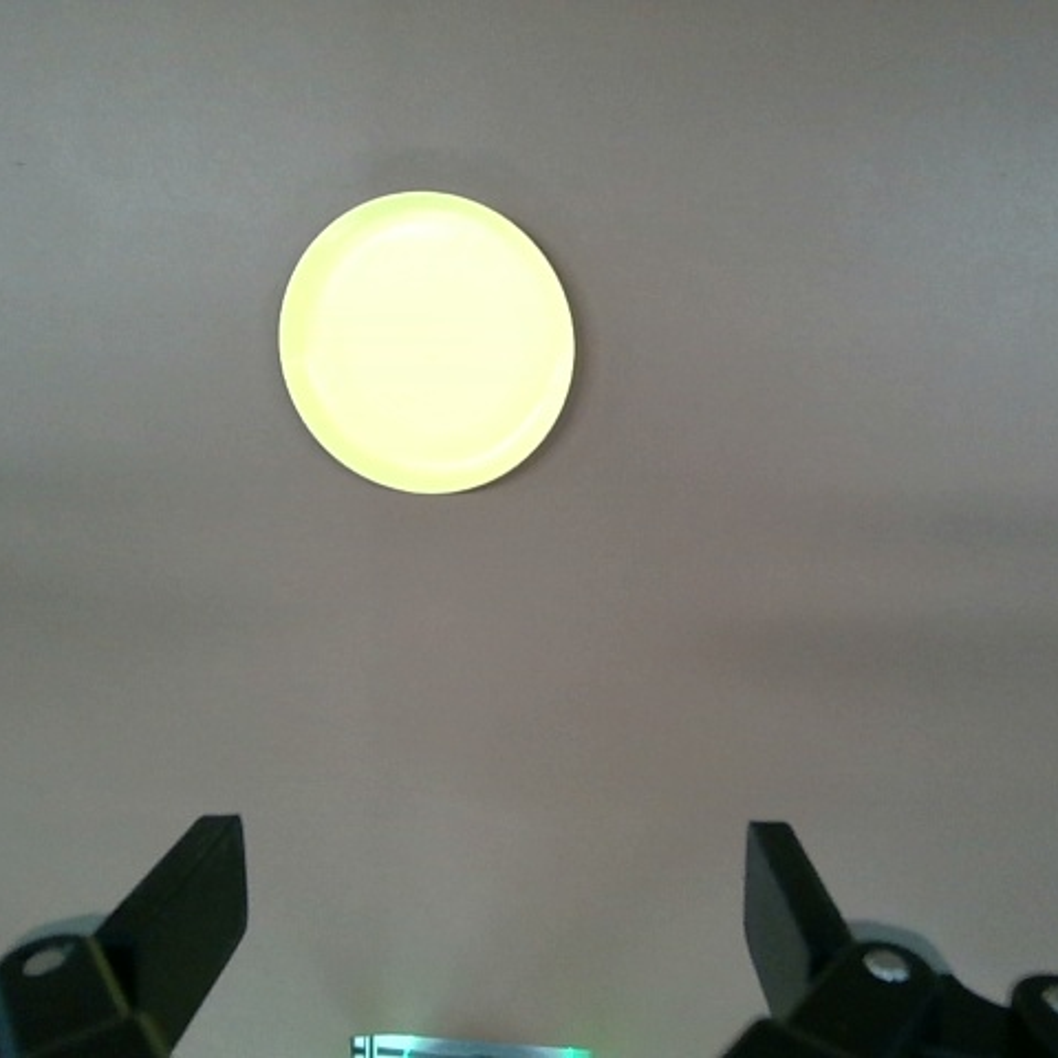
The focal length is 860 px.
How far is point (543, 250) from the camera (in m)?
0.531
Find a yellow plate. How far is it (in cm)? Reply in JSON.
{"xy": [426, 314], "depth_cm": 53.9}
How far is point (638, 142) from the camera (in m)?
0.514
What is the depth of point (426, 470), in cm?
55.9
